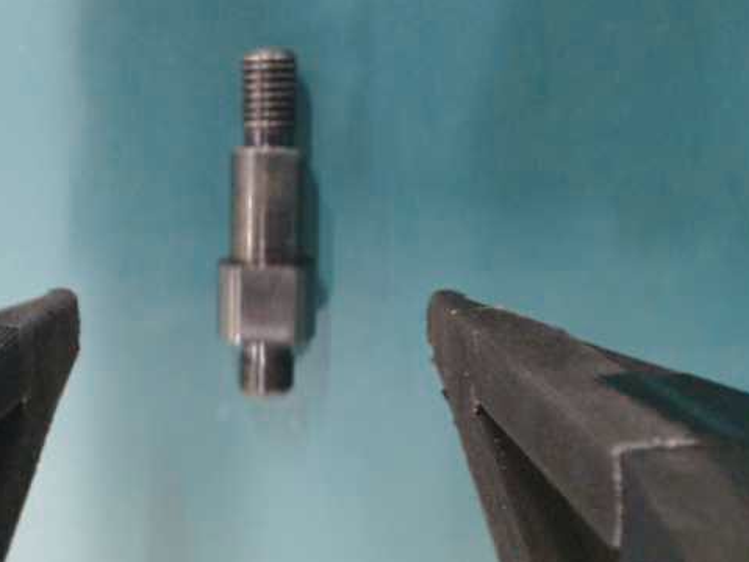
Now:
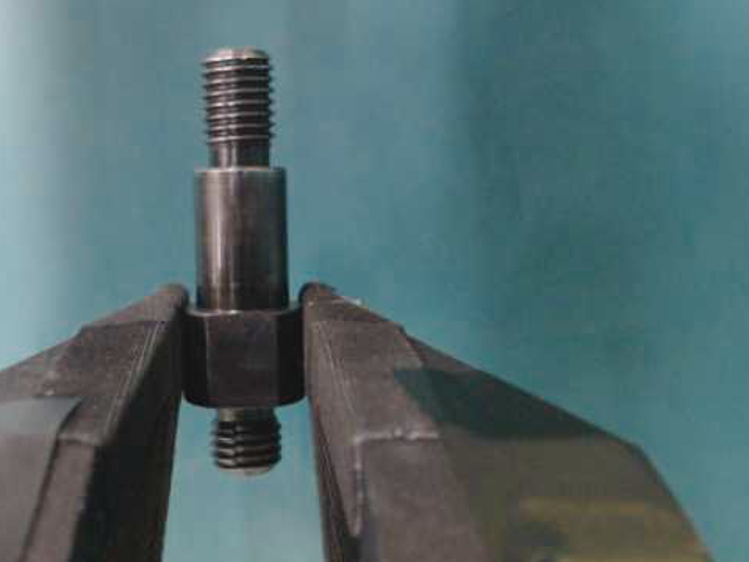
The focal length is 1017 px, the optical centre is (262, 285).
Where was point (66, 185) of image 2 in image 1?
[97, 53]
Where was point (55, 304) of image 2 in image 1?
[79, 173]
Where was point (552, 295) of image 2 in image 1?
[562, 217]
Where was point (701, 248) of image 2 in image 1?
[709, 188]
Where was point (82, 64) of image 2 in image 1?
out of view
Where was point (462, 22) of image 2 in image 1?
out of view
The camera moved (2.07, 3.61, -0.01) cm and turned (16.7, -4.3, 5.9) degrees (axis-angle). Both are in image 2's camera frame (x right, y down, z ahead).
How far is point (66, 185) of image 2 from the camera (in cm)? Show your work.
Same point in image 1: (97, 53)
Lens distortion: small
Corrected for the turn = (97, 53) rotated by (-16.7, 4.3, -5.9) degrees = (170, 367)
Disparity in y = 367 − 185 = 182 px
Pixels from centre = 367 − 285 = 82 px
Depth = (focal length × move down − pixels from centre × move ahead) / disparity = (1017 × 3.61 − 82 × (-0.01)) / 182 = (3671.37 − (-0.82)) / 182 = 3672.19 / 182 = 20.2 cm
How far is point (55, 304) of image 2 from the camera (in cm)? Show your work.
Same point in image 1: (79, 173)
Lens distortion: small
Corrected for the turn = (79, 173) rotated by (-16.7, 4.3, -5.9) degrees = (160, 487)
Disparity in y = 487 − 304 = 183 px
Pixels from centre = 487 − 285 = 202 px
Depth = (focal length × move down − pixels from centre × move ahead) / disparity = (1017 × 3.61 − 202 × (-0.01)) / 183 = (3671.37 − (-2.02)) / 183 = 3673.39 / 183 = 20.1 cm
